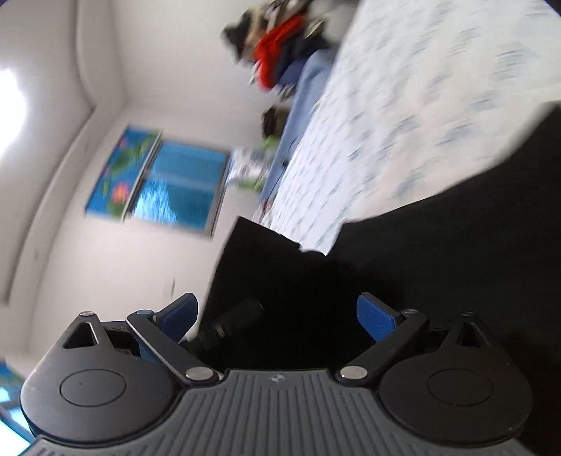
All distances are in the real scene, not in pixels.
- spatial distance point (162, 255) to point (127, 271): 0.39 meters
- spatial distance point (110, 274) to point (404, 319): 2.65 meters
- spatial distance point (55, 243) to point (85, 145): 1.14 meters
